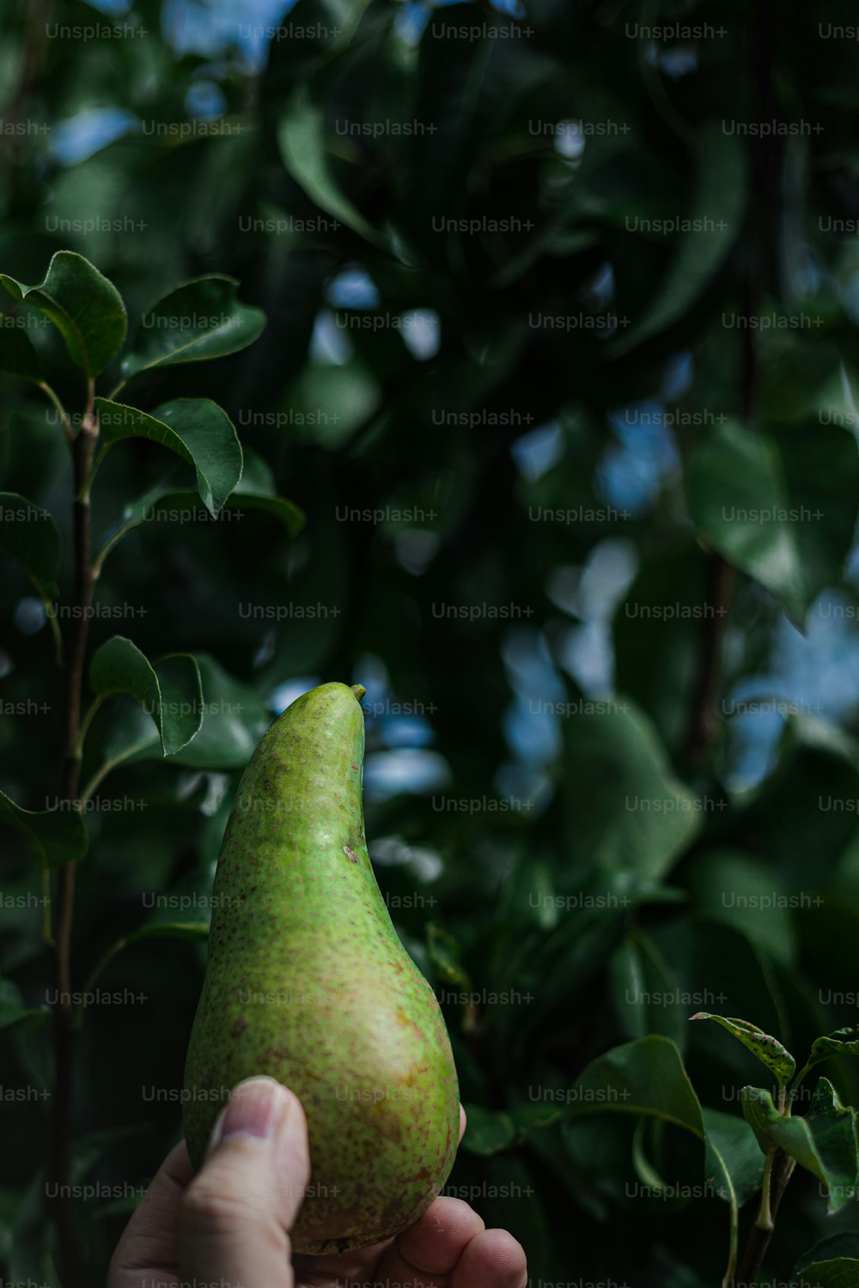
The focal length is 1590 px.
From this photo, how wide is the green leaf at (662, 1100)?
31 millimeters, roughly.
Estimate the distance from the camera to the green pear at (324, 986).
Somewhere near 341 millimeters.
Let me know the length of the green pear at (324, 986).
Around 117 millimeters, longest side.
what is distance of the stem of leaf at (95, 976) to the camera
Around 443 millimeters.
